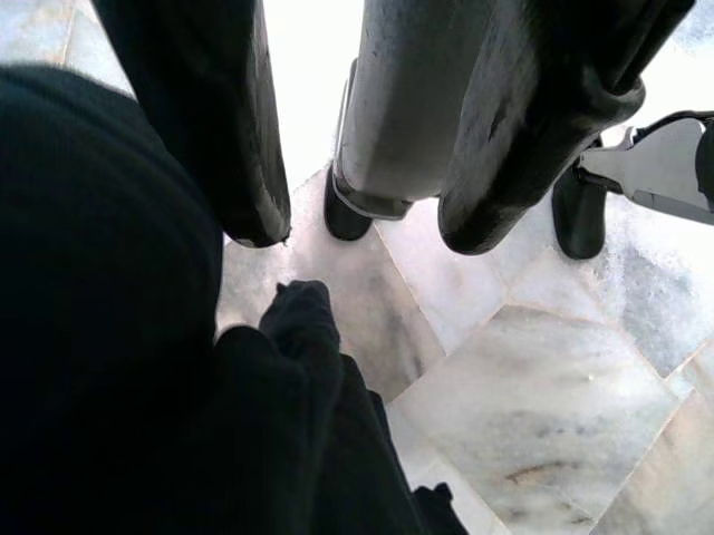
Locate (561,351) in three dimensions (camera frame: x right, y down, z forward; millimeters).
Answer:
(299, 112, 644)

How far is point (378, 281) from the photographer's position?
24.56 inches

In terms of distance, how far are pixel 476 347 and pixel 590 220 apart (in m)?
0.24

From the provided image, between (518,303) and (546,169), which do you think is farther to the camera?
(518,303)

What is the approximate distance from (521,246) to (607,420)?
0.953ft

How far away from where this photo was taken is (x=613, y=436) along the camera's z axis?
65.3cm

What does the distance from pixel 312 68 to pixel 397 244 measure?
276mm

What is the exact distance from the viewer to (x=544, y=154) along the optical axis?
0.209ft

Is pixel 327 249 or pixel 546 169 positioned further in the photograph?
pixel 327 249

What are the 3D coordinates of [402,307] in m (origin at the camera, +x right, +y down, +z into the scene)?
(0.063, 0.045, 0.626)

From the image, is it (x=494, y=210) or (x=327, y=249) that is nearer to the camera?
(x=494, y=210)

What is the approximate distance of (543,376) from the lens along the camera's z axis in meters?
0.64

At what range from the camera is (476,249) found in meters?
0.10

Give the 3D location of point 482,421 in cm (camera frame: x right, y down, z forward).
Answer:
(18.1, 21.2, 63.7)

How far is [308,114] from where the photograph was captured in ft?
2.04

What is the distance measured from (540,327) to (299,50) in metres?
0.52

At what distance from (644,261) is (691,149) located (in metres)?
0.34

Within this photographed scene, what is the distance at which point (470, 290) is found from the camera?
635mm

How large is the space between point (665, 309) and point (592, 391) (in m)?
0.16

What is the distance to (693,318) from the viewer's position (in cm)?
65.2

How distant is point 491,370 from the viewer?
2.091ft
